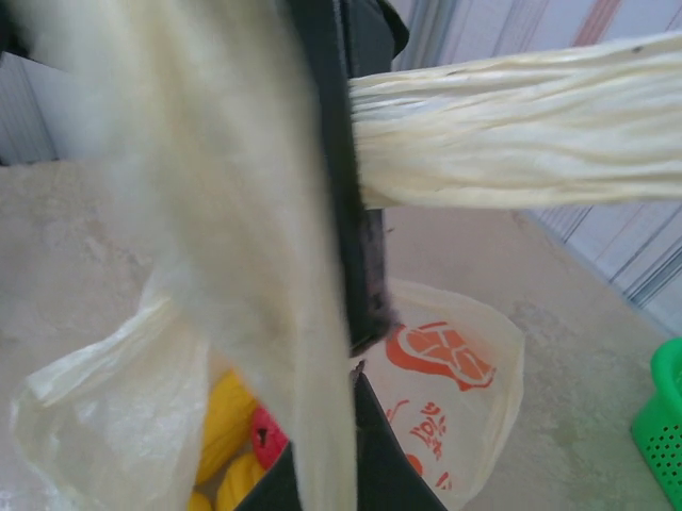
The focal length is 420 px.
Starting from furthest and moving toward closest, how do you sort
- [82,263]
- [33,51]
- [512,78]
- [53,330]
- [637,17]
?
1. [637,17]
2. [82,263]
3. [53,330]
4. [33,51]
5. [512,78]

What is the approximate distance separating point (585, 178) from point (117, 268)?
49.5 centimetres

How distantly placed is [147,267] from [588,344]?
0.525 metres

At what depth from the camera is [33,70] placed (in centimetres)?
56.8

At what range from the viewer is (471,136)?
0.244 feet

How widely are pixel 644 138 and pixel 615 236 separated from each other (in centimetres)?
63.0

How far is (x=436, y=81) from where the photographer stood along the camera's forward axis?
7.8 centimetres

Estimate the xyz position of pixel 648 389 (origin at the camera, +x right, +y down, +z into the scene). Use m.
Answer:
(0.346, 0.152, 0.464)

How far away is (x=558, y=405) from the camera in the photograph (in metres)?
0.431

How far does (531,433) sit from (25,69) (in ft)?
2.497

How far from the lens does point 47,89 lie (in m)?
0.590

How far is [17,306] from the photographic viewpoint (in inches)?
16.43

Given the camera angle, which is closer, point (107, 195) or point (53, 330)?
point (53, 330)

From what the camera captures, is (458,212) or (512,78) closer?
(512,78)

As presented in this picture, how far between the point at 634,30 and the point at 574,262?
305mm

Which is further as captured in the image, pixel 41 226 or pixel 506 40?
pixel 506 40

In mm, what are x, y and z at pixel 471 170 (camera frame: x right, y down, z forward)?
(24, -15, 75)

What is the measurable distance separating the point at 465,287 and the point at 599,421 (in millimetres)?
197

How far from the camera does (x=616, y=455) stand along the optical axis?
1.318ft

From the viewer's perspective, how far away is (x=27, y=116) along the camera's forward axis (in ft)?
1.972

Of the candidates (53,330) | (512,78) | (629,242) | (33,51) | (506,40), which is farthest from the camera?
(506,40)

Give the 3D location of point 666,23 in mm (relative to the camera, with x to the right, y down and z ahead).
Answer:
(385, -269, 491)

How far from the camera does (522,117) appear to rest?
0.234 feet
